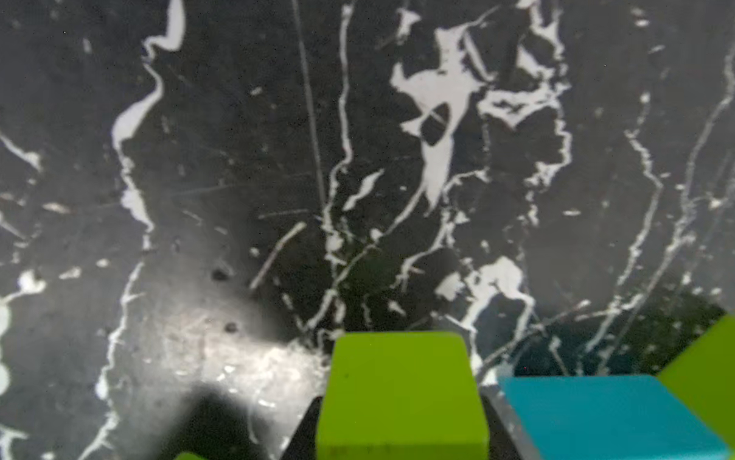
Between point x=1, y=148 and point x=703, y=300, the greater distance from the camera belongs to point x=703, y=300.
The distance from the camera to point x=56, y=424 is 4 inches.
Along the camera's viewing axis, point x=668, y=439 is 4 inches out.
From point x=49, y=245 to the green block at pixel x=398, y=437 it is 3 inches.
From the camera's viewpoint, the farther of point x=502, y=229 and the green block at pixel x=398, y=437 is point x=502, y=229.
